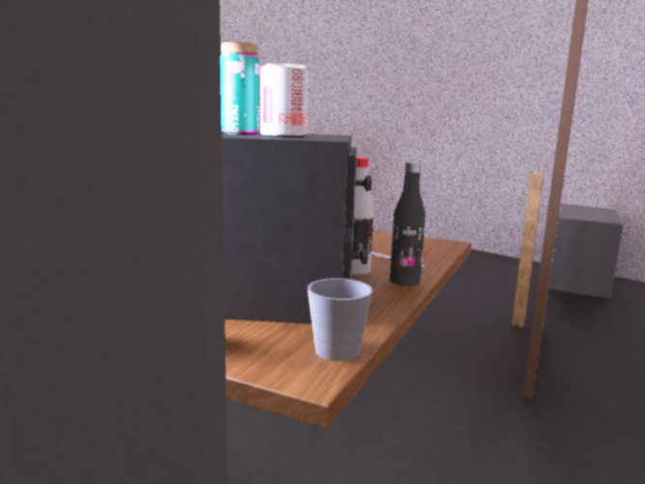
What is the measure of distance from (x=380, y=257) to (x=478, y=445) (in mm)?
761

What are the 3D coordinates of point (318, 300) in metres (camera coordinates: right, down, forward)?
(-0.005, 0.073, 0.648)

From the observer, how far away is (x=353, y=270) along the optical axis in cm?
104.4

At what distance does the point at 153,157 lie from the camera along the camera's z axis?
318 millimetres

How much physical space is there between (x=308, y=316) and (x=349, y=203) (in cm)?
18.3

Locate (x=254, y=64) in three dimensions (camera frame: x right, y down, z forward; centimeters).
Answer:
(-10.9, -28.4, 82.7)

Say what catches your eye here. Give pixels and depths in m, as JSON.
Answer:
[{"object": "jar", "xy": [240, 88], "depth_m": 0.823}, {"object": "can", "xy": [284, 100], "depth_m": 0.793}, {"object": "bottle", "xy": [408, 230], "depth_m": 0.955}, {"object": "cup", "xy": [339, 317], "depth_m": 0.645}]

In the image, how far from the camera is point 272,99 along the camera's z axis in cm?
79.6

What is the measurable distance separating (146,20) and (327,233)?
1.572 ft

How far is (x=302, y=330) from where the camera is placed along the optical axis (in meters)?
0.76

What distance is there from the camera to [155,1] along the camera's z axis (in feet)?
0.96

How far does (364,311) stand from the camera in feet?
2.16

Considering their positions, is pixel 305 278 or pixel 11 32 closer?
pixel 11 32

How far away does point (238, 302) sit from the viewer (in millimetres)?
786

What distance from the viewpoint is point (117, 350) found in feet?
1.21

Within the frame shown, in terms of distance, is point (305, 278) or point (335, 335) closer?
point (335, 335)

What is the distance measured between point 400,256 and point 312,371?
389 millimetres
